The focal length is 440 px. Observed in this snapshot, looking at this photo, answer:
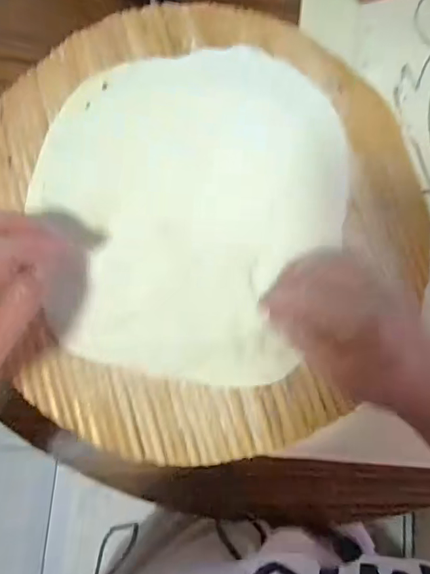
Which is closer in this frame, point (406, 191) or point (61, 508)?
point (406, 191)

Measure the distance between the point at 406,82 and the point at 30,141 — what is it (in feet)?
1.333

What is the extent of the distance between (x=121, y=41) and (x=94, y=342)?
0.249m

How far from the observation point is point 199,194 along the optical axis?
329 millimetres

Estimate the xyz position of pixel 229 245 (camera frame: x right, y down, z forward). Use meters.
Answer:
(0.012, -0.033, 0.337)

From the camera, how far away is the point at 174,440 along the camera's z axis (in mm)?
346

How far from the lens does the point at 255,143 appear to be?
0.329 meters

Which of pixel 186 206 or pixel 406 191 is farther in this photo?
pixel 406 191

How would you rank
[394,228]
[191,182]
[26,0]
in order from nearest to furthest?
[191,182], [394,228], [26,0]

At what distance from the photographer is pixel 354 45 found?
47.9cm

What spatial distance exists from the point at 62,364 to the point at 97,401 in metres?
0.037

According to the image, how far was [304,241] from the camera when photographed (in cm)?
34.3

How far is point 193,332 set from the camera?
13.49 inches

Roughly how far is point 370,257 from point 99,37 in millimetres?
293

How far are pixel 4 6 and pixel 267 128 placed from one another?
333 millimetres

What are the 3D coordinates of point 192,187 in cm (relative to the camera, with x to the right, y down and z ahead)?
(-1.6, -7.6, 32.9)

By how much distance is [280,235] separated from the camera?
1.117ft

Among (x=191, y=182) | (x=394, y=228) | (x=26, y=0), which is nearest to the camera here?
(x=191, y=182)

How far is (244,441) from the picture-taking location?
348mm

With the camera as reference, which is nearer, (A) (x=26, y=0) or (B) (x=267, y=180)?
(B) (x=267, y=180)

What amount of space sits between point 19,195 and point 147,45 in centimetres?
16.3

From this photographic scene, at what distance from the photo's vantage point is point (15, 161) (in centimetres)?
35.2

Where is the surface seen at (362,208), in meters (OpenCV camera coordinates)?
(0.128, -0.068, 0.367)
